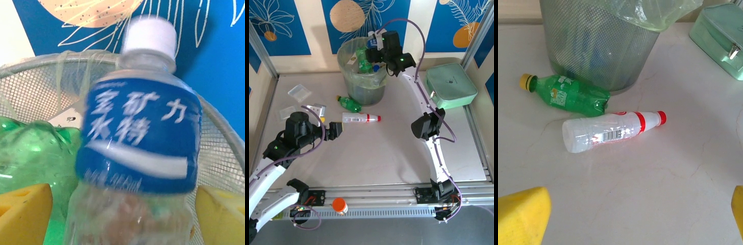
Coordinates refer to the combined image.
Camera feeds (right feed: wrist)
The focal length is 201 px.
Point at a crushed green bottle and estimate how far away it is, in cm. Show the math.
Location: (568, 94)
Opposite edges: (521, 79), (605, 106)
Apparent size = √((605 - 521)² + (106 - 79)²) = 88 px
Real size ≈ 16.0 cm
Distance from the camera = focal length × real size / apparent size = 201 × 16.0 / 88 = 36.5 cm
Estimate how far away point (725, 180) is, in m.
0.405
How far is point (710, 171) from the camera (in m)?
0.406
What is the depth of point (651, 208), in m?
0.335
